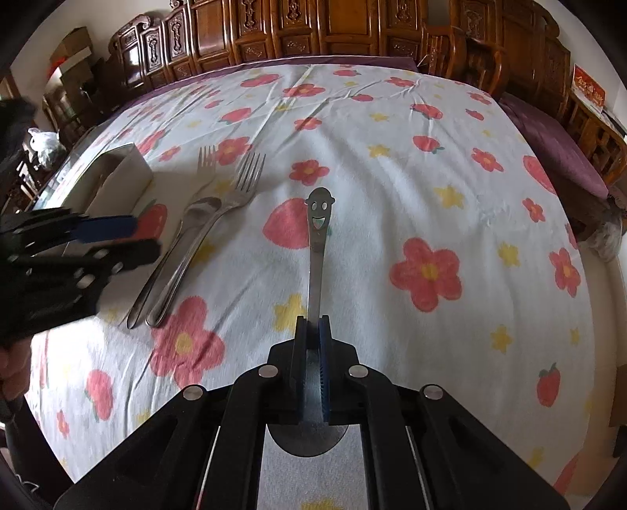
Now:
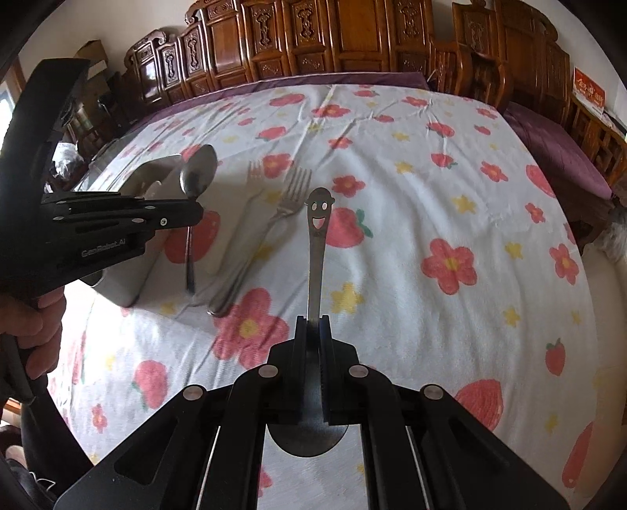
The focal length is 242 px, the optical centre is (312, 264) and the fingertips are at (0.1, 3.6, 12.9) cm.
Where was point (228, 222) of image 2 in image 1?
[173, 217]
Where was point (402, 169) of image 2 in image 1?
[376, 152]
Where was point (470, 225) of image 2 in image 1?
[457, 223]
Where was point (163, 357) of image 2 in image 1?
[108, 367]
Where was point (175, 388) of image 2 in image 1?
[119, 401]
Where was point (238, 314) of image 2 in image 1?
[174, 326]
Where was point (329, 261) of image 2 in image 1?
[276, 266]
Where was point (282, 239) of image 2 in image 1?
[226, 237]
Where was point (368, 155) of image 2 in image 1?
[337, 138]
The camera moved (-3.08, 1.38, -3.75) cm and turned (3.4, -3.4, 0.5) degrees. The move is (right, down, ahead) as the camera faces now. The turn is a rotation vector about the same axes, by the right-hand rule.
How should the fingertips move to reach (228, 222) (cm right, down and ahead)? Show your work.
Match in image 1: (173, 217)
Lens distortion: too large to triangulate
Depth by eye: about 25.5 cm
Right of the camera: about -9.3 cm
Down from the camera: about -4.7 cm
Offset = (right, down, depth) - fingertips = (-9.3, -4.7, 25.5) - (0.1, 3.6, 12.9) = (-9.4, -8.3, 12.6) cm
Is that point where the fingertips would close? no
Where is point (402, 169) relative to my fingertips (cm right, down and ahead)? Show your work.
Match in image 1: (376, 152)
Lens distortion: too large to triangulate
Depth by eye: about 26.0 cm
Right of the camera: about 10.8 cm
Down from the camera: about -11.5 cm
Offset = (right, down, depth) - fingertips = (10.8, -11.5, 26.0) - (0.1, 3.6, 12.9) = (10.7, -15.1, 13.1) cm
Is that point where the fingertips would close? no
